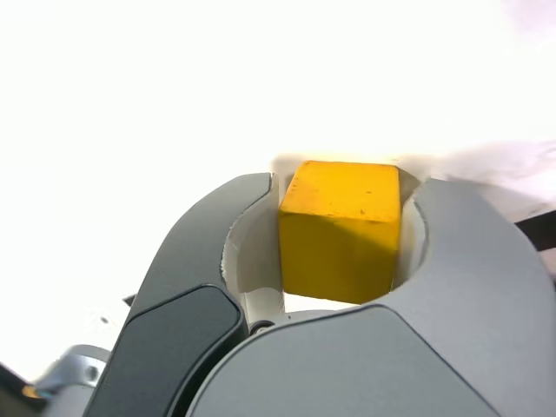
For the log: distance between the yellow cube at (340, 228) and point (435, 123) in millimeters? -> 56
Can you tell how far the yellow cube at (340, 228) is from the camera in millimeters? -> 108
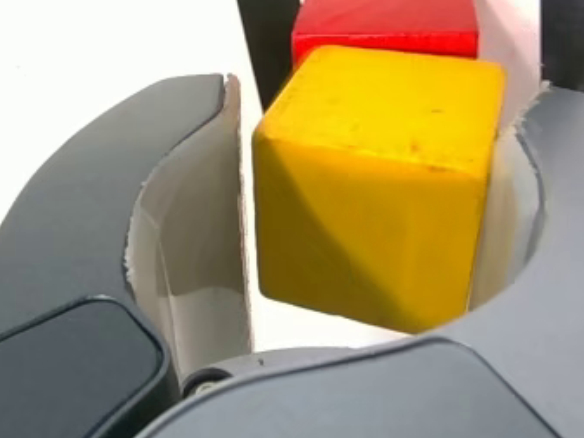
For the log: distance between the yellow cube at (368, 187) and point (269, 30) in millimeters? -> 93
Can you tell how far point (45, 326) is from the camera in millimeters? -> 72
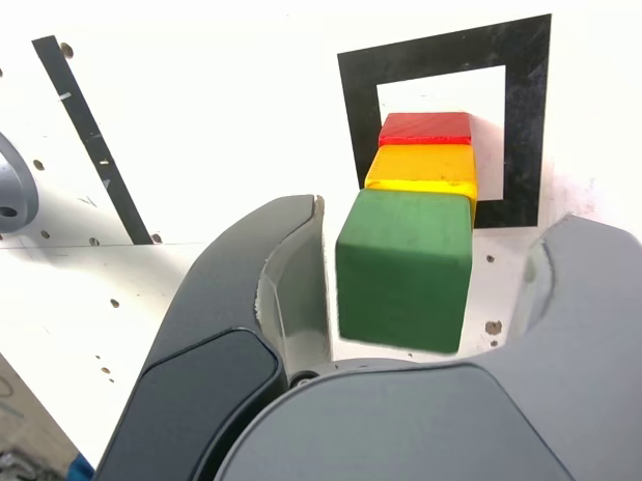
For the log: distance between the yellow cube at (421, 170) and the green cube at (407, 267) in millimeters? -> 53
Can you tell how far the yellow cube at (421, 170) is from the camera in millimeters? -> 151
